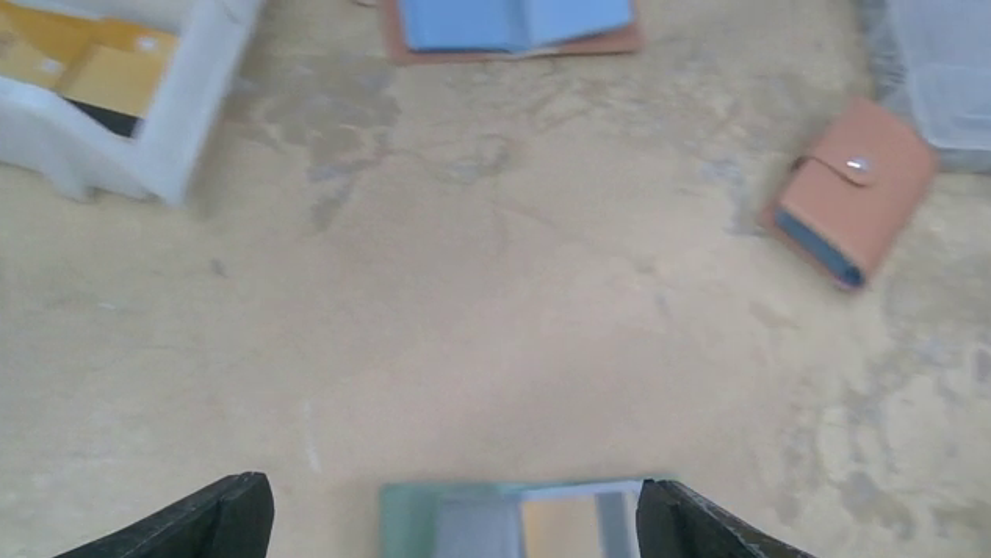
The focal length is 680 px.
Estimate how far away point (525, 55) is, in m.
0.41
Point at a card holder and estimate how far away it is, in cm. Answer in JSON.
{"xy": [839, 212], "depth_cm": 38.3}
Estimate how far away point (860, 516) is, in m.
0.37
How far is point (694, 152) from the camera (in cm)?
41.2
